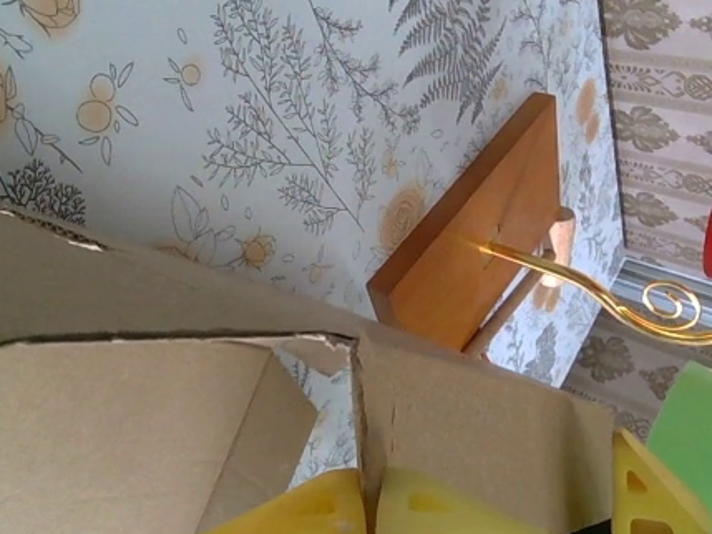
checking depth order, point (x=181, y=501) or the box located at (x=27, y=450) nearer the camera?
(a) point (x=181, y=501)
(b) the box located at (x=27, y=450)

b

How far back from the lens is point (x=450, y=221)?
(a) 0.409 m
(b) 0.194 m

a

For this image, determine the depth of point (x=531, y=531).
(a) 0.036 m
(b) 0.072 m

b

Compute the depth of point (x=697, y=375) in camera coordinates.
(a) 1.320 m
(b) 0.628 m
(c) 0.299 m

c

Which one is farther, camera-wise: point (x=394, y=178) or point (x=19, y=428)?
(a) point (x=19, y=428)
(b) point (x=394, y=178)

b

